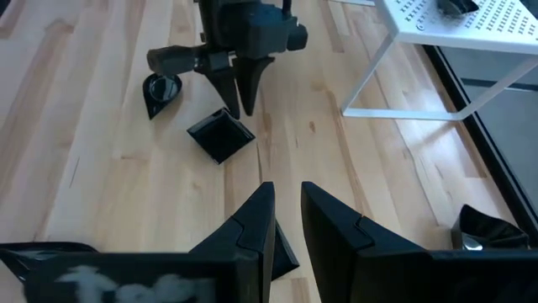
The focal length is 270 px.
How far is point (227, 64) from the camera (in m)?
0.295
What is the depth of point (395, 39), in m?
0.293
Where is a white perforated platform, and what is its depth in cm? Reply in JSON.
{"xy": [498, 29], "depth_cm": 32.7}
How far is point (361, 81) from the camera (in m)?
0.363
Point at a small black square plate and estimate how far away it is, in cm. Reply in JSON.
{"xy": [219, 133], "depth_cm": 35.1}
